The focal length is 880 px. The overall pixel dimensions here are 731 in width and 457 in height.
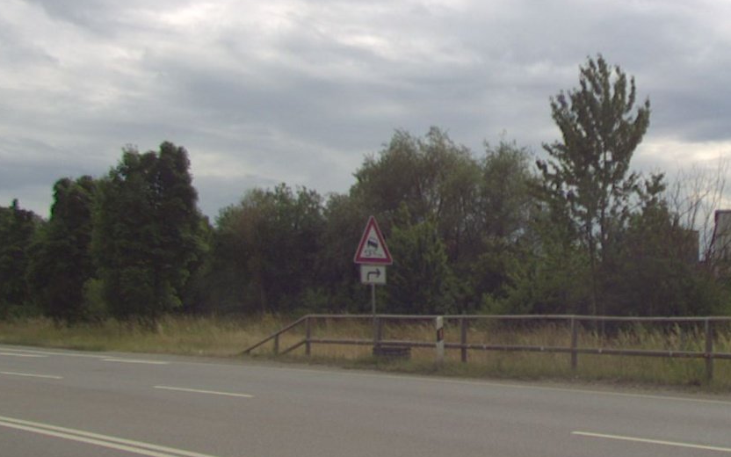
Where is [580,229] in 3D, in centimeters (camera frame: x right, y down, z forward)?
(713, 2, 2842)

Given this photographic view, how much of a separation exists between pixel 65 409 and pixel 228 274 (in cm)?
4121

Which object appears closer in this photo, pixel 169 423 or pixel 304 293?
pixel 169 423

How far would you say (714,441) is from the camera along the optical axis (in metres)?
8.68

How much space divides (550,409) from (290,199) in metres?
40.8

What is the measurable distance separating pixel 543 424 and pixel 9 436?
6171mm

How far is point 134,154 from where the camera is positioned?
41207 millimetres

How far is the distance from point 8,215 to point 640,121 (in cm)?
5298

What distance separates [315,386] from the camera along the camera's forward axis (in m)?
16.0

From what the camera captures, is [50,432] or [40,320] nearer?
[50,432]

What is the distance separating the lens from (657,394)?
12870 mm

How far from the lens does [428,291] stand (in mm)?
36154

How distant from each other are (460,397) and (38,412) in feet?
19.6

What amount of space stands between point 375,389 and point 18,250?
157ft

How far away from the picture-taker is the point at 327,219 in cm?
4937

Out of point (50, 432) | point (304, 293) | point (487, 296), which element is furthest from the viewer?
point (304, 293)

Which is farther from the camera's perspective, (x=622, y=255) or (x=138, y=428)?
(x=622, y=255)

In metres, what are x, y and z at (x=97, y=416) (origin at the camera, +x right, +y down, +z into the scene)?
(-3.57, 2.47, 12.28)

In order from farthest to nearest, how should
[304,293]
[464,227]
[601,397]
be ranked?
[304,293] → [464,227] → [601,397]

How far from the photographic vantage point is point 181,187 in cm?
4005

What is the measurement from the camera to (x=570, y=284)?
28577mm

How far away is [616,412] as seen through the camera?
36.6 ft

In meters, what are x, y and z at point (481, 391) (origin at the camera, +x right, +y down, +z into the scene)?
(1.91, 2.59, 14.15)
